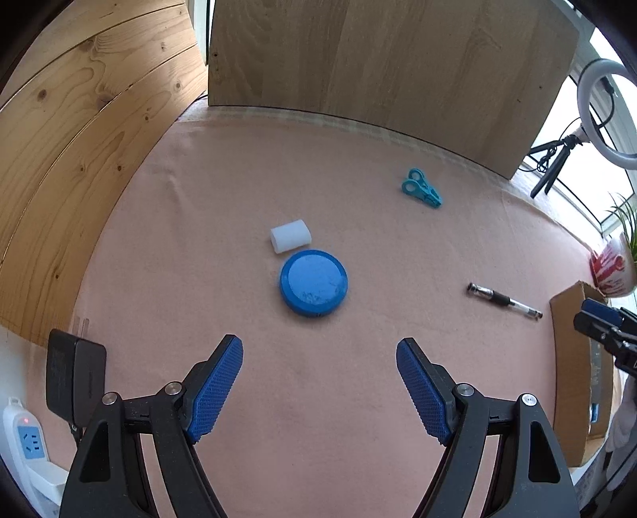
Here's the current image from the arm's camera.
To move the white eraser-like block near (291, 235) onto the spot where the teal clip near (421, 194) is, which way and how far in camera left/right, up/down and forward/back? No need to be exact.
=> 5 in to the right; 2 in up; 2 in forward
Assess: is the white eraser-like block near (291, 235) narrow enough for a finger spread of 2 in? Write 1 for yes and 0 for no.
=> 1
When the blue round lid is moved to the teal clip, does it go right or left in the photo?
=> right
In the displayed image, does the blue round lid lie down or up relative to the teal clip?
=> down
